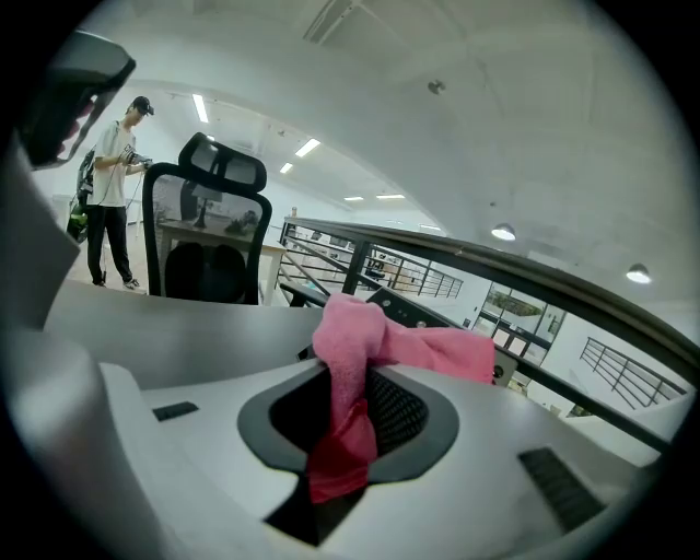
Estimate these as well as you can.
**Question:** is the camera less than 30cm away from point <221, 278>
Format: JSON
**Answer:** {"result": false}

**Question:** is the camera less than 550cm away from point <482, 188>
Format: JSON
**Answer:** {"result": true}

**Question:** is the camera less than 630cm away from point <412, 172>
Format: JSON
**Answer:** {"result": true}

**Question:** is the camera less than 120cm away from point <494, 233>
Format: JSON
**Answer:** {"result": false}

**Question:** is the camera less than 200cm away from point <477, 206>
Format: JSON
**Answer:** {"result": false}

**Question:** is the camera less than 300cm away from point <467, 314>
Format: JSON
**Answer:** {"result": false}

